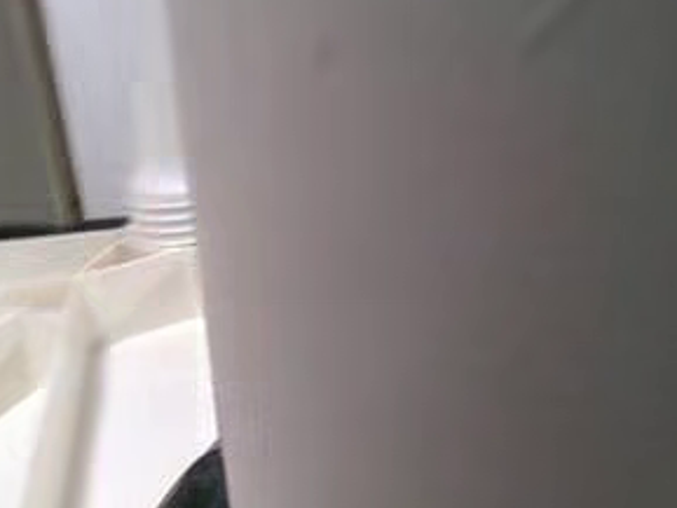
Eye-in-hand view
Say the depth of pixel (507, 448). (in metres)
About 0.050 metres.
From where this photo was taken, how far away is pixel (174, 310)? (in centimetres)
That's 36.8 centimetres.
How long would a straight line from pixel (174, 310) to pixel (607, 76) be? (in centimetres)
Close to 33.5 centimetres.
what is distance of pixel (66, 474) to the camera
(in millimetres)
Roughly 281 millimetres from the viewpoint.
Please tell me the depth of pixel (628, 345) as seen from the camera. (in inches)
About 1.8 inches from the camera.
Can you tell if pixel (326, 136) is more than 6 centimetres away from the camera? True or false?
false
